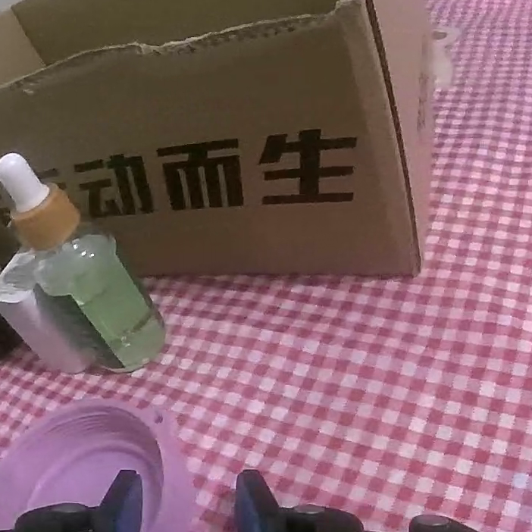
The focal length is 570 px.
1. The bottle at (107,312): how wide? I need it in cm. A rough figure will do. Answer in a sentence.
Width-wise, the bottle at (107,312) comes in at 3 cm.
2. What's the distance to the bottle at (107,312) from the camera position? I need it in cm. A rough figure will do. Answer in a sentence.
The camera sees the bottle at (107,312) at a depth of 20 cm.
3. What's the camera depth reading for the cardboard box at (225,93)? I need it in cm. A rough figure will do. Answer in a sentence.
The camera sees the cardboard box at (225,93) at a depth of 16 cm.
